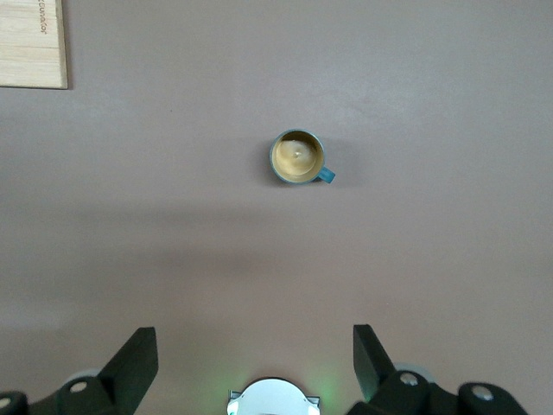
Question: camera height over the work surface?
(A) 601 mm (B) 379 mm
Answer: (A) 601 mm

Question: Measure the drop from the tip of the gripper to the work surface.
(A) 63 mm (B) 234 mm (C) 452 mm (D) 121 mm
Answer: (C) 452 mm

